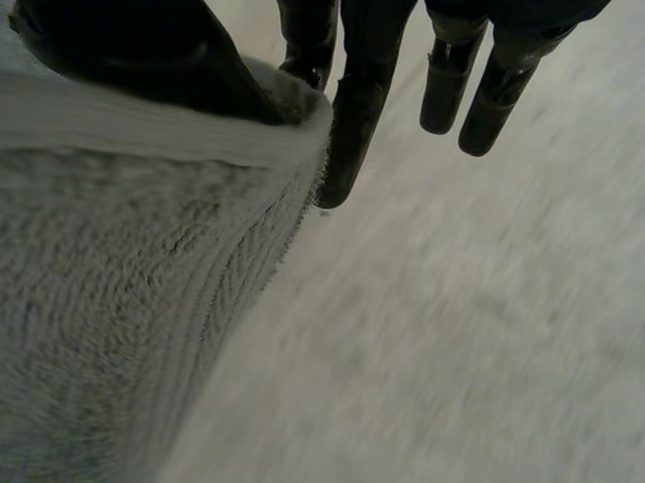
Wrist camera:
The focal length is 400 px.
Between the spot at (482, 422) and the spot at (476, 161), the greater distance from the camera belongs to the spot at (476, 161).
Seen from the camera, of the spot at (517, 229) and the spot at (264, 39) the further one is the spot at (264, 39).
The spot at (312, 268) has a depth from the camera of 23 in.
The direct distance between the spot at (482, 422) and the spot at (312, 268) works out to 12 in.
